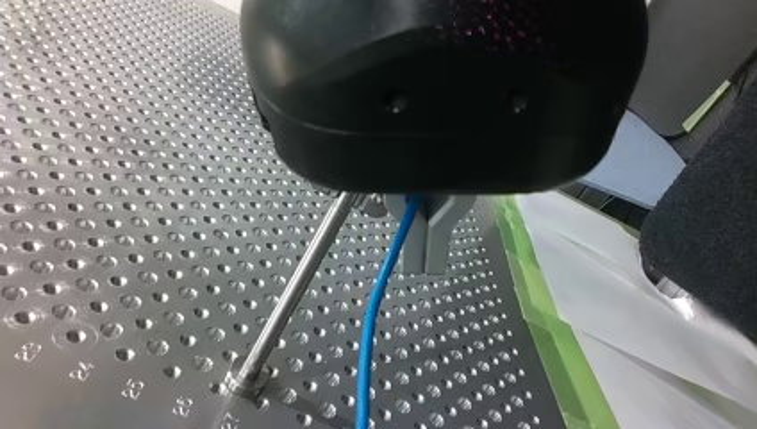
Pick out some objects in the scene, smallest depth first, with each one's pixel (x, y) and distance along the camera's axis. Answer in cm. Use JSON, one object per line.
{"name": "metal post", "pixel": [243, 378], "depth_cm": 23.7}
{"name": "green tape", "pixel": [582, 403], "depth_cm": 36.6}
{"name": "white paper sheet", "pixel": [634, 340], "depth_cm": 51.1}
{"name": "black office chair", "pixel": [700, 235], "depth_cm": 75.1}
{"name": "green tape", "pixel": [691, 122], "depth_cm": 121.0}

